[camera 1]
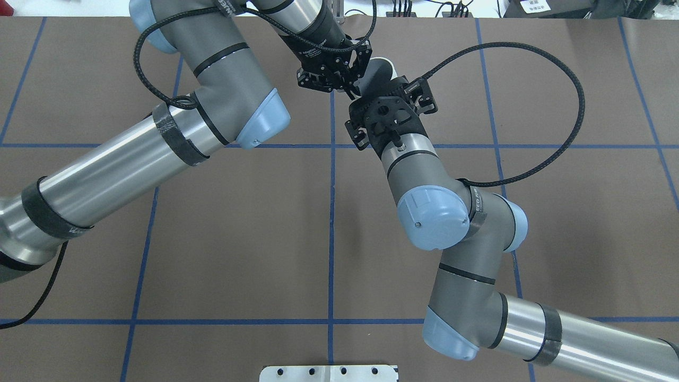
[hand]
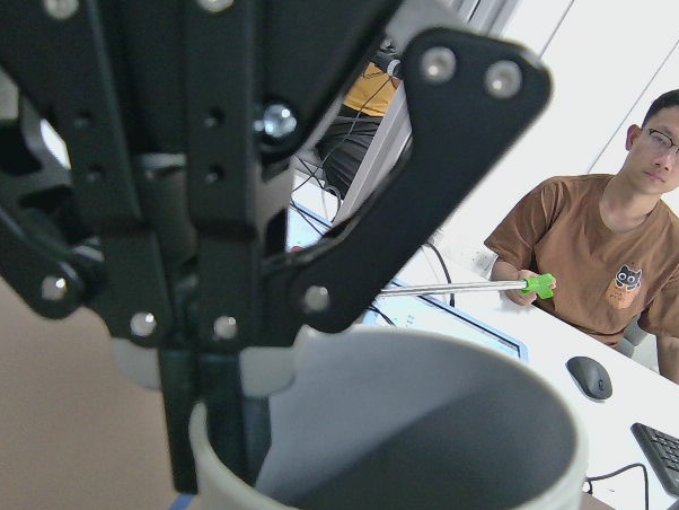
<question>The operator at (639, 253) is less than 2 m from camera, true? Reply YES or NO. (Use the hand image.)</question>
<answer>YES</answer>
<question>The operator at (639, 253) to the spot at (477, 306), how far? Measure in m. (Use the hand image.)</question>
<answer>roughly 0.59 m</answer>
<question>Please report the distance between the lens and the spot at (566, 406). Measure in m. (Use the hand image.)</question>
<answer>roughly 0.12 m</answer>
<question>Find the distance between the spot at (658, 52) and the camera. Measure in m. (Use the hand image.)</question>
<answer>roughly 2.02 m</answer>
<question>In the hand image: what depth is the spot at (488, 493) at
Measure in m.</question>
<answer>roughly 0.14 m</answer>
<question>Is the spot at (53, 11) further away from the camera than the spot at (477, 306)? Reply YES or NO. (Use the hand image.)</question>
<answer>NO</answer>
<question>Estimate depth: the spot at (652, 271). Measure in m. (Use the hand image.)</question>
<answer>roughly 1.40 m</answer>
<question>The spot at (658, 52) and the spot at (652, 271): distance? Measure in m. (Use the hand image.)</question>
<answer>roughly 1.11 m</answer>
